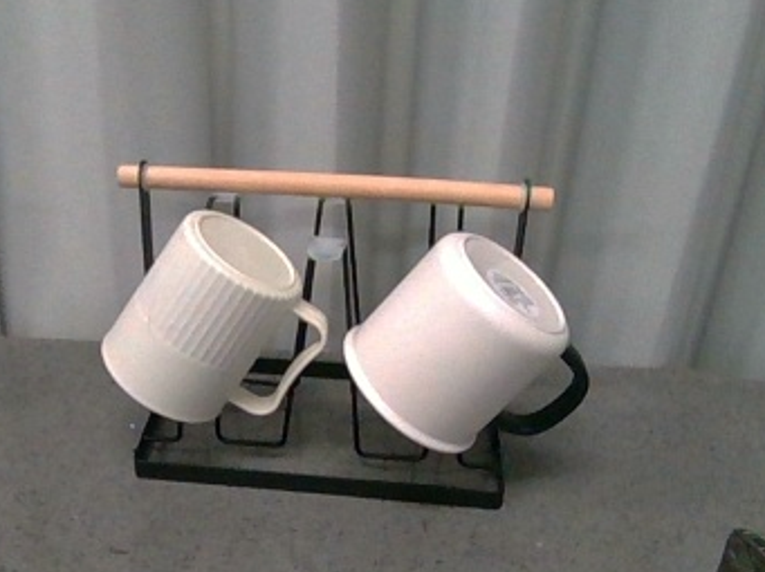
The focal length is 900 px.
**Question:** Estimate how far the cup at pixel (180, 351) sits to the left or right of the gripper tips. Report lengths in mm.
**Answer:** left: 52

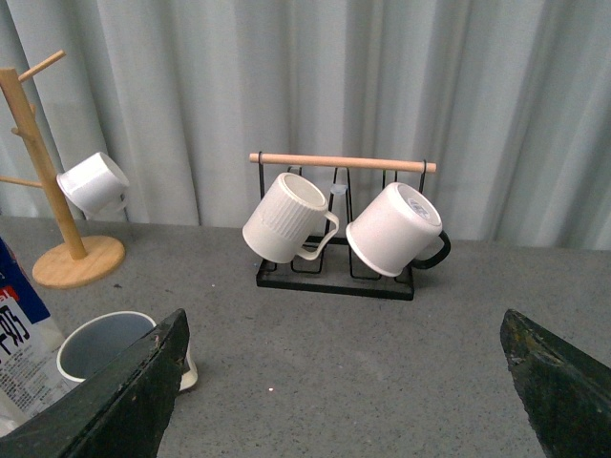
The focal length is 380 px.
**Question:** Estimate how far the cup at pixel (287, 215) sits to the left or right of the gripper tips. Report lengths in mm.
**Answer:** left: 32

